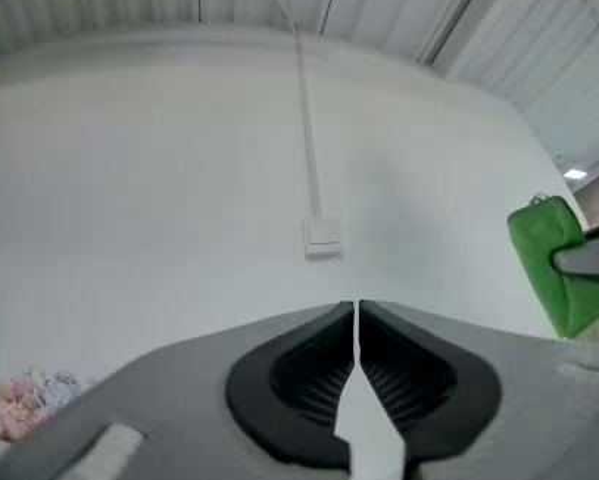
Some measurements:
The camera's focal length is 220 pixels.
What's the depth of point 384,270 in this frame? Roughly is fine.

approximately 548 millimetres

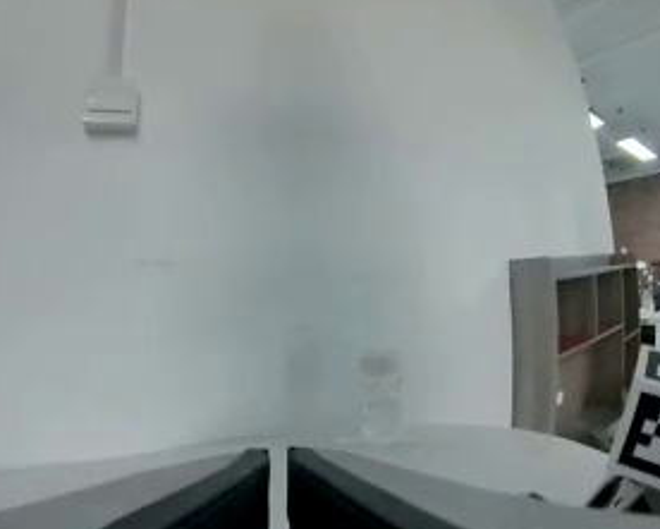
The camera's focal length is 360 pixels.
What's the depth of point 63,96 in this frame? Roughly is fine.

approximately 481 millimetres

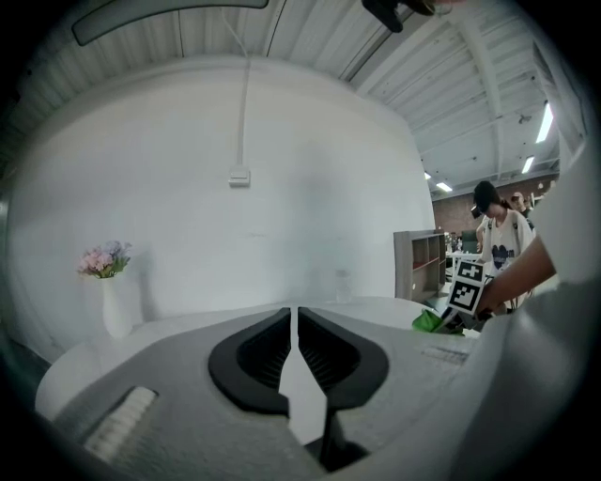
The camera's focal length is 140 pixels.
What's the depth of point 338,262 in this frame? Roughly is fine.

approximately 744 millimetres

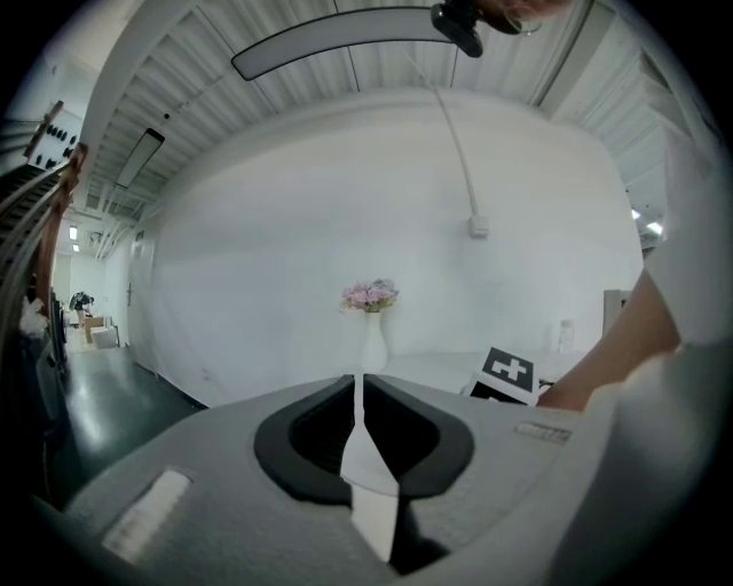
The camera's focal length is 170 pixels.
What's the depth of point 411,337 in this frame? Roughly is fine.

approximately 757 millimetres

